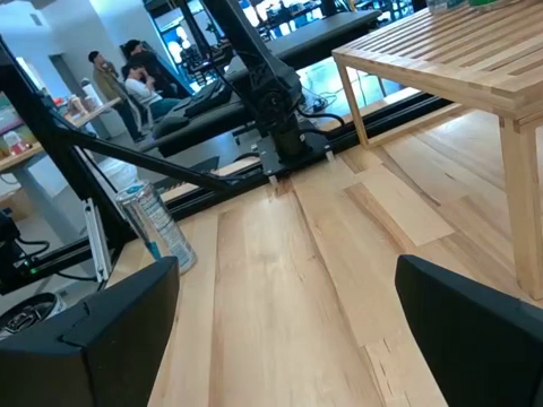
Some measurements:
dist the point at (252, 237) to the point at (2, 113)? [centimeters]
262.4 cm
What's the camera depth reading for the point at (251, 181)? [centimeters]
65.9 cm
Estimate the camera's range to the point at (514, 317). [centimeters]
6.8 cm
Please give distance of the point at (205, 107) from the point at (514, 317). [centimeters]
114.7 cm
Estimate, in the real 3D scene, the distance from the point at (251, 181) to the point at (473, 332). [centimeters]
59.2 cm
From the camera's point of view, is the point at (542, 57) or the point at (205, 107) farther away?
the point at (205, 107)
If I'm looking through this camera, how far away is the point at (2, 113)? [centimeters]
234.9 cm
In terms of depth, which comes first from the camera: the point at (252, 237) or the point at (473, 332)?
the point at (473, 332)
